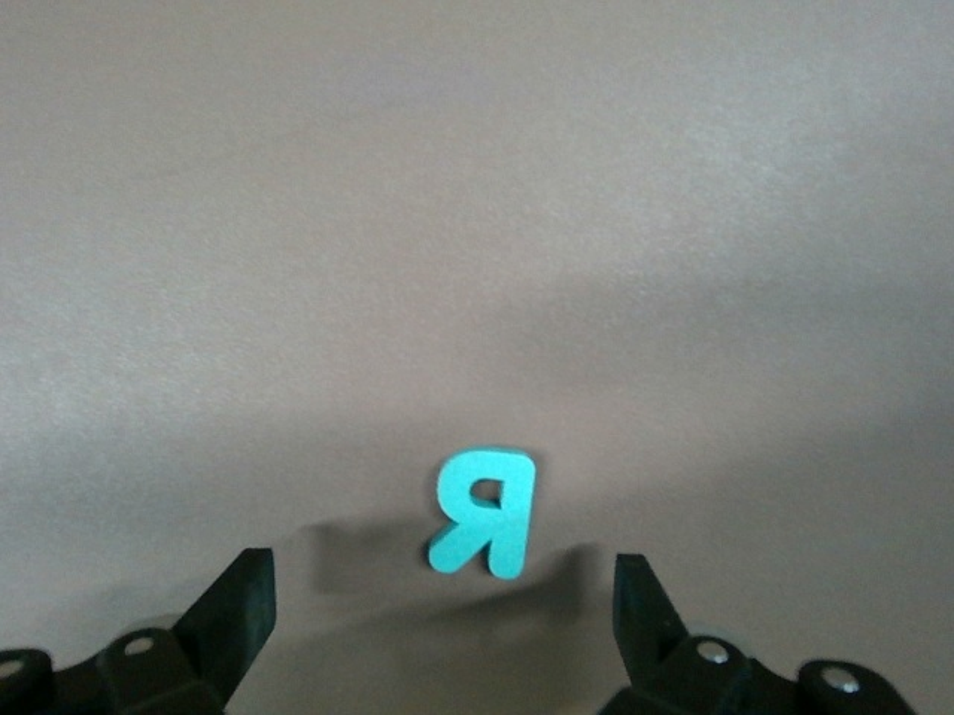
[request] Give me the width of the teal letter, please.
[reply] 2.4cm
